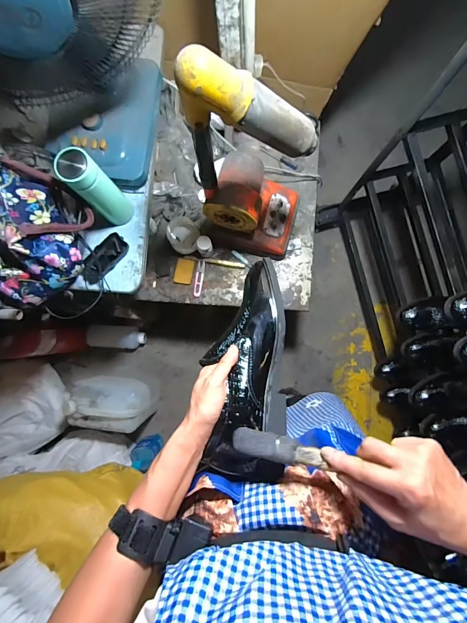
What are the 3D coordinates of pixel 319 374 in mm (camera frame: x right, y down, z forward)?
(343, 251, 1198)

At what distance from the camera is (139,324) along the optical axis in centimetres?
122.0

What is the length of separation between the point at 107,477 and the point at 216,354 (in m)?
0.69

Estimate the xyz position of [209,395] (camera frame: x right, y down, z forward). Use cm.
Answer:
(-2.7, 9.8, 34.8)

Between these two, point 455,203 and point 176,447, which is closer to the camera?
point 176,447

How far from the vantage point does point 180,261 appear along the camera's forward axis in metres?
0.87

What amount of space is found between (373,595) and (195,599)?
0.12 metres

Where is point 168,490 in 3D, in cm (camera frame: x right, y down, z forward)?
(-6.9, 18.8, 31.5)

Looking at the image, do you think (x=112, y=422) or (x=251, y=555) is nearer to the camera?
(x=251, y=555)

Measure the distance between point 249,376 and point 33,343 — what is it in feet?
2.73

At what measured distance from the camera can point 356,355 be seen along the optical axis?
48.77 inches

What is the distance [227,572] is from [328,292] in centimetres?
112.1

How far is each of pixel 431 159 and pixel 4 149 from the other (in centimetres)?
111.6

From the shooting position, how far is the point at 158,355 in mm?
1285

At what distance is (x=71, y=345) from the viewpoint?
43.23 inches

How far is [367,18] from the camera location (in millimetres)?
682

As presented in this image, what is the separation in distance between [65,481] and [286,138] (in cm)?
93.9

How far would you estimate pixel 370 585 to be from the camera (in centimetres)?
21.8

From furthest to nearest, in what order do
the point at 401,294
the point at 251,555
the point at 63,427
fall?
1. the point at 63,427
2. the point at 401,294
3. the point at 251,555

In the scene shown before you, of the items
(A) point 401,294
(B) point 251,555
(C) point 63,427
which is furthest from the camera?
(C) point 63,427

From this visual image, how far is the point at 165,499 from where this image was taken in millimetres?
312

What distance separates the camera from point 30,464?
1070 mm

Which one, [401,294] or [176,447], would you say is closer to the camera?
[176,447]
